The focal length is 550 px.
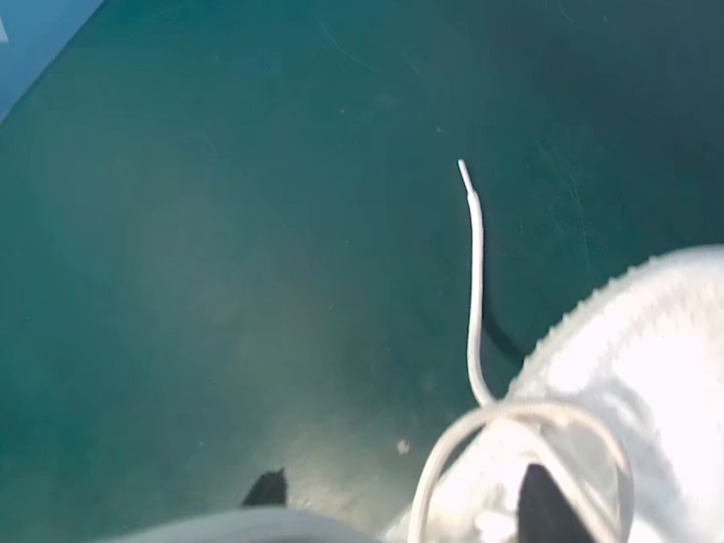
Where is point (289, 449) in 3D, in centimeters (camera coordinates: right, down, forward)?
(-3.4, 7.9, 28.6)

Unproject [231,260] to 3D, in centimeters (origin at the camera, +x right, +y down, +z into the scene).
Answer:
(-7.8, -0.9, 34.0)

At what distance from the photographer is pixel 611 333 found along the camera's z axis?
192 millimetres

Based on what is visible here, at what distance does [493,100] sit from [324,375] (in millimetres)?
158

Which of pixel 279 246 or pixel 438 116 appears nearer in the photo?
pixel 438 116

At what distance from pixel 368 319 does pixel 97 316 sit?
0.690 ft

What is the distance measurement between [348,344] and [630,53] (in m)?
0.192

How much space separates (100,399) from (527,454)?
280mm

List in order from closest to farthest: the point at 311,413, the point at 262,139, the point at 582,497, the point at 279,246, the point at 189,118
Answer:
the point at 582,497, the point at 311,413, the point at 279,246, the point at 262,139, the point at 189,118

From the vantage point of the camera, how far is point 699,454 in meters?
0.174

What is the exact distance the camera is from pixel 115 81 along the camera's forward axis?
46.5 centimetres

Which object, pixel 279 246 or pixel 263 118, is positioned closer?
pixel 279 246

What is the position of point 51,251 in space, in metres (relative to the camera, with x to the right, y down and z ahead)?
(-0.236, -0.018, 0.438)

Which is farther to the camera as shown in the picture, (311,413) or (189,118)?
(189,118)

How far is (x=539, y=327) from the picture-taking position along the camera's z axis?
0.238 metres

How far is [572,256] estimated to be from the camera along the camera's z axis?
238mm

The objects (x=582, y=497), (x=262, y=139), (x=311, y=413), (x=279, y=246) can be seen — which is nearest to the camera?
(x=582, y=497)

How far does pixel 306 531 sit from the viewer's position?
3.93 inches

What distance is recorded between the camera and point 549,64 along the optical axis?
0.873 feet

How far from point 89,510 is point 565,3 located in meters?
0.375

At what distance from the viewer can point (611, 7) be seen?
25.6cm

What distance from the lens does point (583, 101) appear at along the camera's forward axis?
252 millimetres

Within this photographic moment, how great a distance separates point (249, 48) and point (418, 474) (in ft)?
0.959
